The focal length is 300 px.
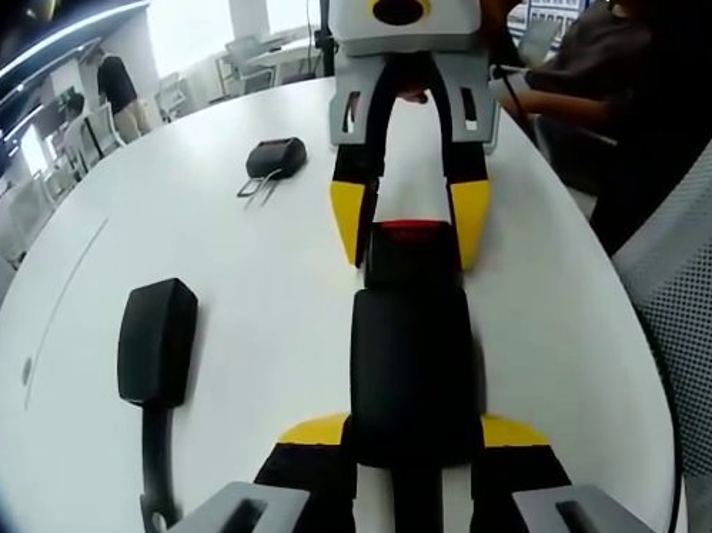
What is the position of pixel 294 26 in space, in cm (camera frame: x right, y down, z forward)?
(-94.7, -304.2, 290.9)

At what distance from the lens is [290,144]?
266 millimetres

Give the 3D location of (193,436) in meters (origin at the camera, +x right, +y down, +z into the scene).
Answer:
(-0.093, 0.090, 0.128)

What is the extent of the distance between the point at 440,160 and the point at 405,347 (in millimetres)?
207

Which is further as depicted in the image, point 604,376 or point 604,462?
point 604,376

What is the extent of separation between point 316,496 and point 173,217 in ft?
0.996

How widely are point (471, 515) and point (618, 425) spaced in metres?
0.086

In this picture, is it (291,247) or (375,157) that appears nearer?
(375,157)

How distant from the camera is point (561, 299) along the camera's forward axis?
0.145 meters

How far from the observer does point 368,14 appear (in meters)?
0.108

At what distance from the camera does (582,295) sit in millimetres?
143

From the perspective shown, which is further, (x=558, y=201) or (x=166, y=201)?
(x=166, y=201)

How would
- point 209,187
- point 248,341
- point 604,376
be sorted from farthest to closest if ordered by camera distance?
point 209,187 → point 248,341 → point 604,376

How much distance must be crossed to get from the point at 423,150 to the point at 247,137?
0.256 meters

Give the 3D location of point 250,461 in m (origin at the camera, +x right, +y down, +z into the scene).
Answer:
(-0.055, 0.092, 0.118)

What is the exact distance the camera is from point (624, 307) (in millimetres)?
131

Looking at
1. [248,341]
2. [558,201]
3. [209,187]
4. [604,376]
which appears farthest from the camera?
[209,187]

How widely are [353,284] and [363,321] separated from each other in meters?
0.062

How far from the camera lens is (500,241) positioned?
18.3 centimetres

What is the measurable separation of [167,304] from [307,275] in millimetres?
92

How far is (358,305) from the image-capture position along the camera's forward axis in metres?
0.123

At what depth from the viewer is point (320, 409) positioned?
132mm

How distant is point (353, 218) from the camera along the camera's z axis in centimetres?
16.8
